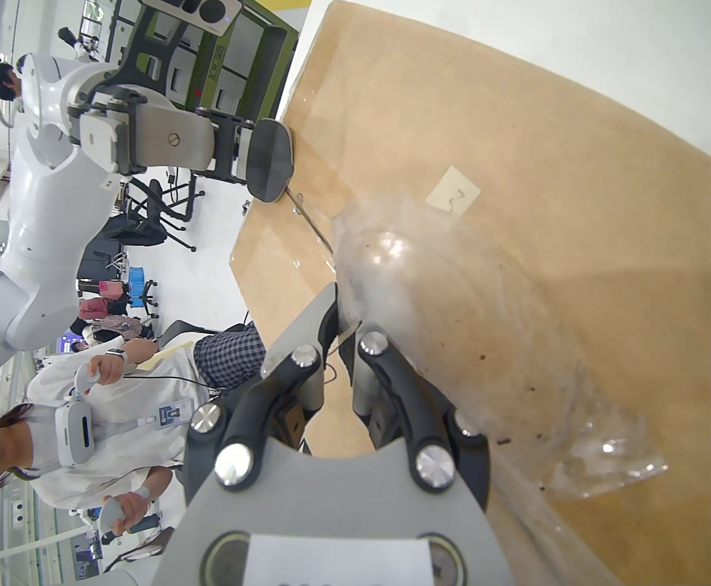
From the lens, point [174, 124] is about 175 mm away.
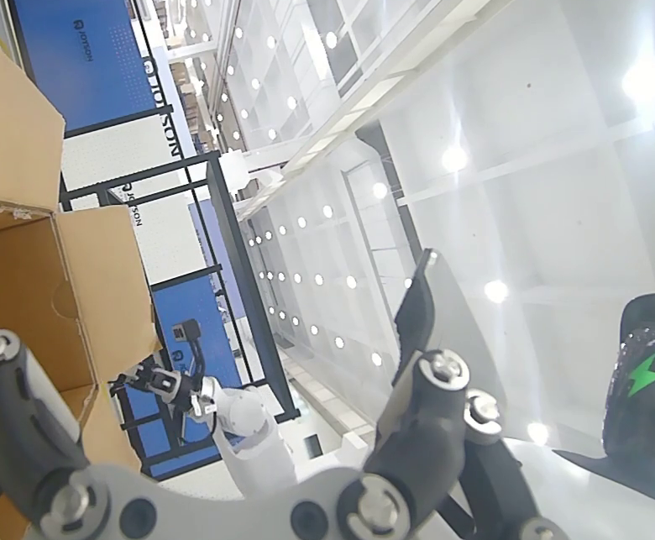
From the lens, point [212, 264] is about 3147 mm away.
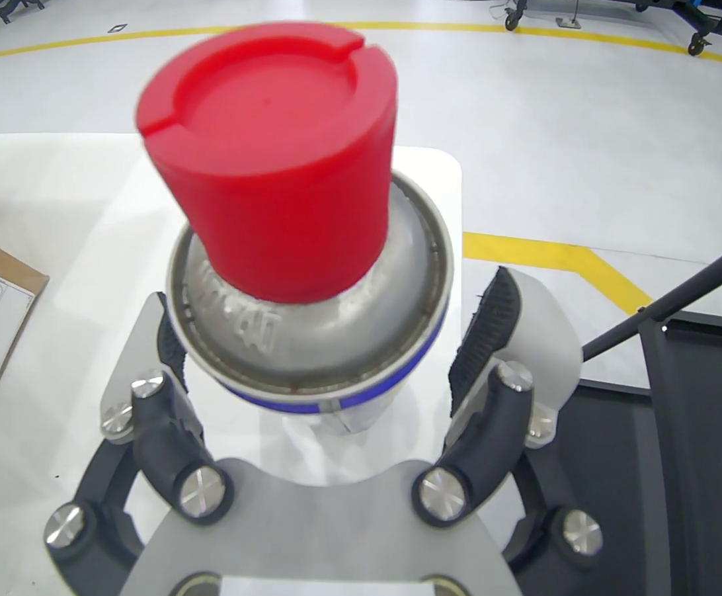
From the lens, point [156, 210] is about 270 mm away.
